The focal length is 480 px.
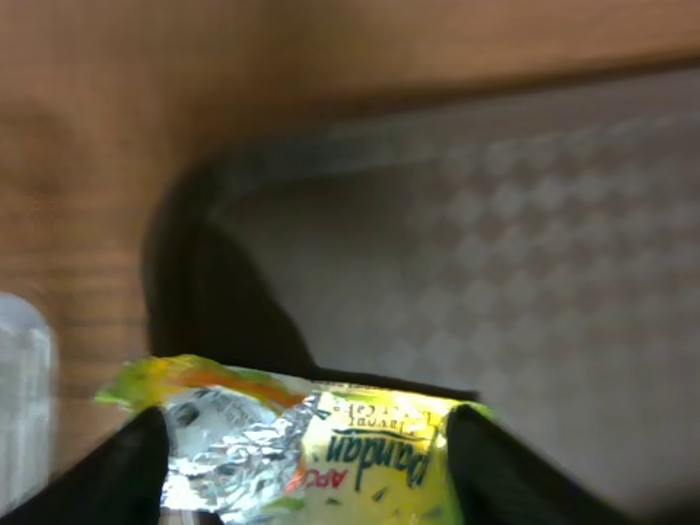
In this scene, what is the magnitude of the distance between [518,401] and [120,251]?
0.541 feet

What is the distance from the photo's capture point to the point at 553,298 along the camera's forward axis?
0.638ft

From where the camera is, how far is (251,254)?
0.582ft

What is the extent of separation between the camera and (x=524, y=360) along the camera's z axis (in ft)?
0.633

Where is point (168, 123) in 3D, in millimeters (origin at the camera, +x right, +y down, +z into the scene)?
(-70, -53, 175)

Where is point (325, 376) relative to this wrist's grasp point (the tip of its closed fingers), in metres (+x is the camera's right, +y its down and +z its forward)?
(0.000, 0.010, 0.087)

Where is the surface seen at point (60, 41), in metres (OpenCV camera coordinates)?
(-0.110, -0.084, 0.170)

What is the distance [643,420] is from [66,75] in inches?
10.42

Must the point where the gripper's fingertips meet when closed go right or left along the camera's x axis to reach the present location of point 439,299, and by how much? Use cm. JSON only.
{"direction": "right", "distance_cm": 4.4}

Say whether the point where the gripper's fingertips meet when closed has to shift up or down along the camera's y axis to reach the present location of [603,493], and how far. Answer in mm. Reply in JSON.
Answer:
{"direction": "down", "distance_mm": 59}

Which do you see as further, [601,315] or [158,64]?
[601,315]

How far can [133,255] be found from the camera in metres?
0.172

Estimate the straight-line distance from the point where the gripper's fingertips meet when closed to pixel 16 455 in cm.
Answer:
10.9

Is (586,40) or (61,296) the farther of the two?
(586,40)

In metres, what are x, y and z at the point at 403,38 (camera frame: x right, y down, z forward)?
(0.020, -0.088, 0.188)

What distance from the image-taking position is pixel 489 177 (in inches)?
7.51

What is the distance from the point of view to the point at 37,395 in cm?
15.1

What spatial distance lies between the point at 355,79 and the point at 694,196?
5.72 inches

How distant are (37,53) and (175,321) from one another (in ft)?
0.377

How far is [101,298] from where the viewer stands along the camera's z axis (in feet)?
0.559

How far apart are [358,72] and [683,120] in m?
0.133

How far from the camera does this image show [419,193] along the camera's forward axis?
0.187 m

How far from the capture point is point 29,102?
16.8cm
